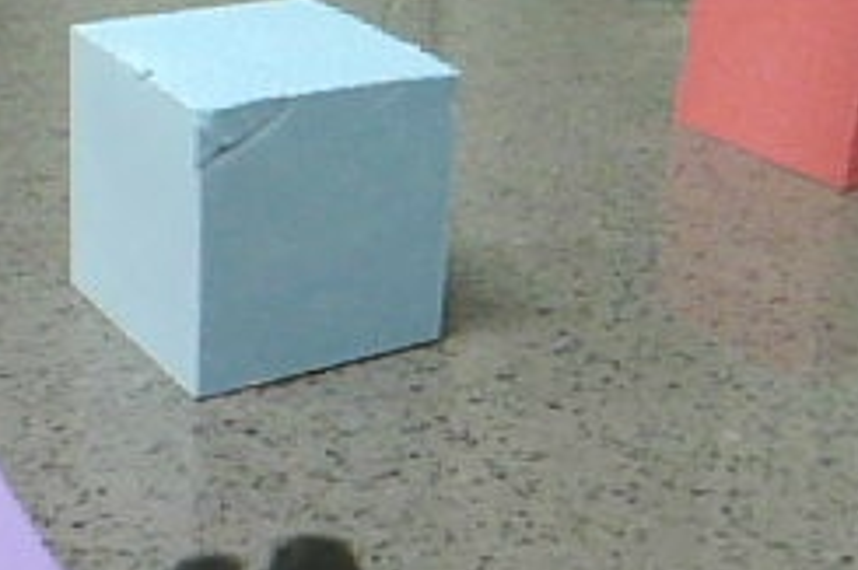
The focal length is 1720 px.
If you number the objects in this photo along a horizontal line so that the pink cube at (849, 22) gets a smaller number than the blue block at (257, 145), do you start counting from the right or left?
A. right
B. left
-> A.
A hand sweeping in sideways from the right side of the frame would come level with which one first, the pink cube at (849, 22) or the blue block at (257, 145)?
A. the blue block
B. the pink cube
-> B.
